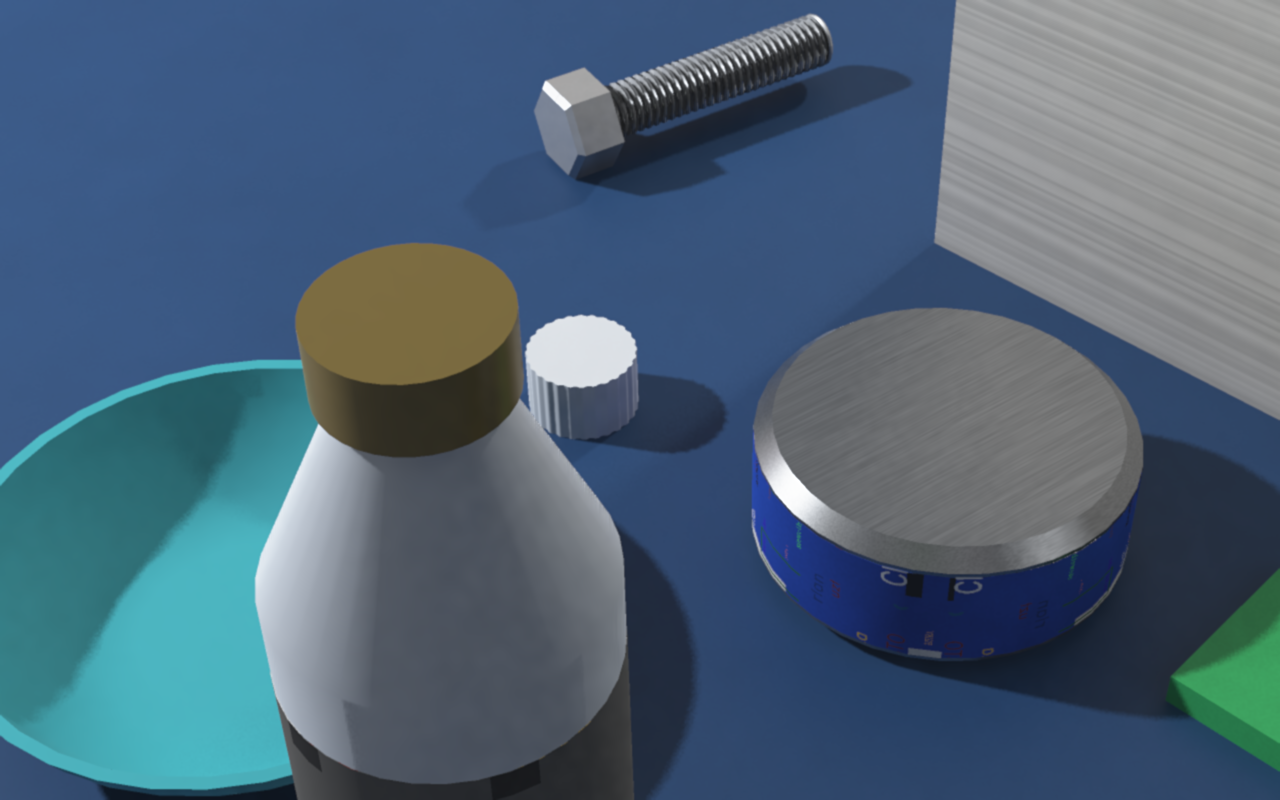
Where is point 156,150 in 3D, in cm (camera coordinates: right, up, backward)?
(-13.9, 7.2, -59.7)

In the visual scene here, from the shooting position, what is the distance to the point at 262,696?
439mm

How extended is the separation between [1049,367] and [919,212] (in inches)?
4.41

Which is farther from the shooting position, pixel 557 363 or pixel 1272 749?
pixel 557 363

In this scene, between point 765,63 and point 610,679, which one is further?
point 765,63

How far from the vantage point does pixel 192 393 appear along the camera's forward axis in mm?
482

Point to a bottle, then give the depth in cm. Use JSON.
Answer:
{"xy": [439, 556], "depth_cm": 28.5}

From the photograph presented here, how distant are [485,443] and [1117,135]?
257 millimetres

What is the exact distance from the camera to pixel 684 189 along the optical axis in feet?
1.89

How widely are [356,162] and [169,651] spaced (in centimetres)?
18.8

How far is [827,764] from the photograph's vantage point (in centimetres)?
42.7

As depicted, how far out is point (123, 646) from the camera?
0.45m

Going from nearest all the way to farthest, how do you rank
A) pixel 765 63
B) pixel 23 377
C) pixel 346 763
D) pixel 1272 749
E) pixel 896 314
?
pixel 346 763 → pixel 1272 749 → pixel 896 314 → pixel 23 377 → pixel 765 63

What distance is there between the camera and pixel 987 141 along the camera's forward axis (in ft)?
1.72

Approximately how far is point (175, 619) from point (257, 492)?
40mm

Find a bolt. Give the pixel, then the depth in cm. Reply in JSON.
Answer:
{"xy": [669, 92], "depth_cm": 58.5}

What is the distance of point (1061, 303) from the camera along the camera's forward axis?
534 mm

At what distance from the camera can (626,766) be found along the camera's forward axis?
1.099ft

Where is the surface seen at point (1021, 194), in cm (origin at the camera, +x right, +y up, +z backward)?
(9.7, 5.2, -52.4)
